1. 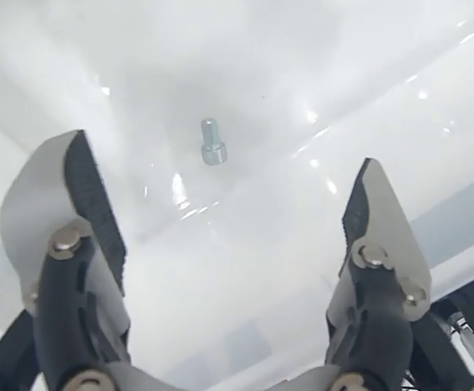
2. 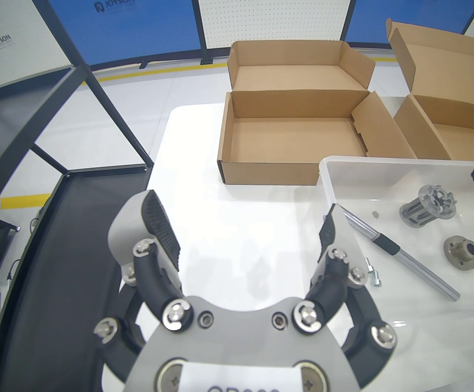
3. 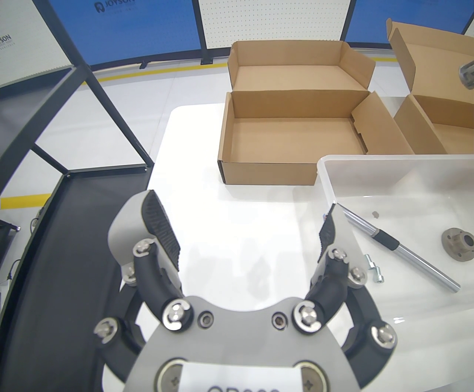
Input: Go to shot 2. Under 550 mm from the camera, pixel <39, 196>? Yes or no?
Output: No
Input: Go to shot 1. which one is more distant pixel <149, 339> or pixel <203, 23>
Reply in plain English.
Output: Looks like pixel <149, 339>.
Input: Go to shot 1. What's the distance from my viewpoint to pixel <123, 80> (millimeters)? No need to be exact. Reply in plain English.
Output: The camera is 158 mm from pixel <123, 80>.
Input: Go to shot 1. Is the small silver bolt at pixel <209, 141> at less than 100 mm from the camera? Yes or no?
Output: No
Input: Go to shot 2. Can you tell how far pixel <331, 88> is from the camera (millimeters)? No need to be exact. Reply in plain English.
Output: It's about 384 mm away.
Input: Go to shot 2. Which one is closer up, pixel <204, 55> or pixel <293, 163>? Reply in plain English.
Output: Pixel <293, 163> is closest.
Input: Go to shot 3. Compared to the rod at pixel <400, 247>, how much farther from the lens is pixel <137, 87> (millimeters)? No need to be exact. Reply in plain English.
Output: Roughly 1252 mm farther from the camera.
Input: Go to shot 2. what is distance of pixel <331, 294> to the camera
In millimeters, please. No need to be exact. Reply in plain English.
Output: It's about 69 mm away.
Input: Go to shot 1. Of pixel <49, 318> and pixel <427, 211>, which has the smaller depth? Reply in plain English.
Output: That's pixel <49, 318>.
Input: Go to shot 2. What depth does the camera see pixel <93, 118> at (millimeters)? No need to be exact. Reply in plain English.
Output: It's 1345 mm away.
